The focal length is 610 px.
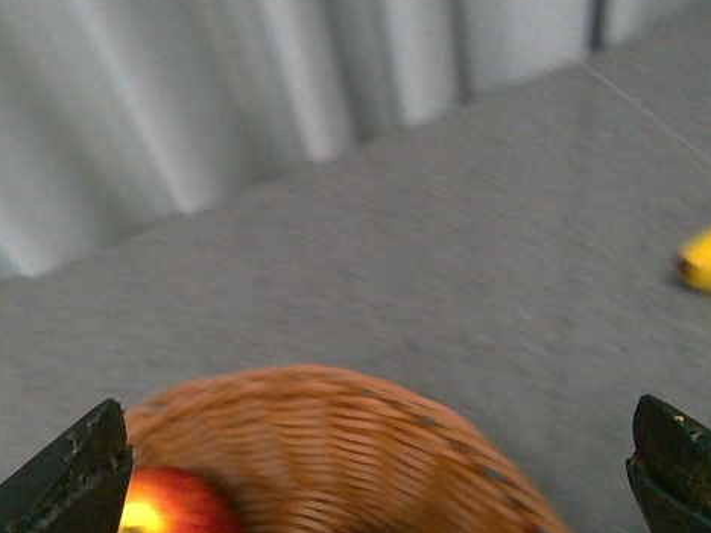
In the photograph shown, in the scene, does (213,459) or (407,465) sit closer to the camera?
(407,465)

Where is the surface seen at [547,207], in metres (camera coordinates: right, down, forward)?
(0.126, -0.039, 0.410)

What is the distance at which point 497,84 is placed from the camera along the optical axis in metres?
0.529

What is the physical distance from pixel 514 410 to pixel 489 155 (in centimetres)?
21.4

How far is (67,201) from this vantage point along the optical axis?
44.8cm

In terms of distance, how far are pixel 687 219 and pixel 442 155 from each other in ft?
0.559

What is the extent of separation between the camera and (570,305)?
1.151ft

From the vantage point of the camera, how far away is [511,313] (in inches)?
13.93

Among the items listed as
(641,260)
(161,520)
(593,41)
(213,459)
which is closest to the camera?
(161,520)

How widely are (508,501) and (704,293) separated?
19.7 centimetres

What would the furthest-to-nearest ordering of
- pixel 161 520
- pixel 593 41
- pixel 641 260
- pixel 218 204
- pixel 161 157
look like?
pixel 593 41 > pixel 218 204 > pixel 161 157 > pixel 641 260 > pixel 161 520

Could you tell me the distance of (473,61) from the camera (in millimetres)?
522

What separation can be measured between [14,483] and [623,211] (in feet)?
1.276

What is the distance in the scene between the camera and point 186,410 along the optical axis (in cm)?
26.5

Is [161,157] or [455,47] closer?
[161,157]

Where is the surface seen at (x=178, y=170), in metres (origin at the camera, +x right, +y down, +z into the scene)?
(-0.133, -0.072, 0.448)

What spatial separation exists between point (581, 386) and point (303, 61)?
279 mm

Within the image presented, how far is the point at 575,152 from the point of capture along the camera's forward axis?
44.2cm

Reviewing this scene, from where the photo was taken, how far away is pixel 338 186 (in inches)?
18.44

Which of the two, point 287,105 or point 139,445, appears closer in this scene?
point 139,445

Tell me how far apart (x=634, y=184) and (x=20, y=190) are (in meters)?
0.419

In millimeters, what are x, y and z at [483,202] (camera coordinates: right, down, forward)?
(87, -44, 423)

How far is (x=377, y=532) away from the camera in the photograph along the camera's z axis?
26.8 cm
